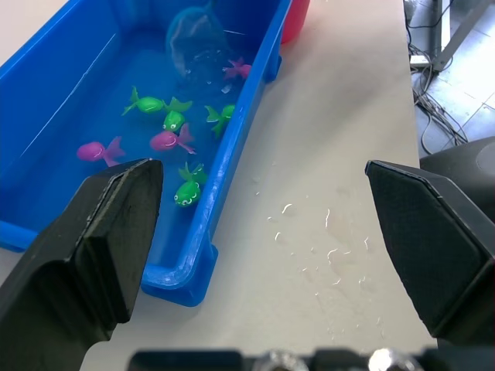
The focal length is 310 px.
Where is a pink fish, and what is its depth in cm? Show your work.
Location: (93, 151)
Opposite edges: (80, 158), (122, 150)
Size in the image = √((122 - 80)² + (158 - 150)²) = 43 px
Real size ≈ 3.3 cm
Depth = focal length × real size / size in the image = 310 × 3.3 / 43 = 23.8 cm
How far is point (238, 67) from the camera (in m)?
0.312
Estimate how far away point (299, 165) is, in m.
0.278
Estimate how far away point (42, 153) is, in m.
0.248
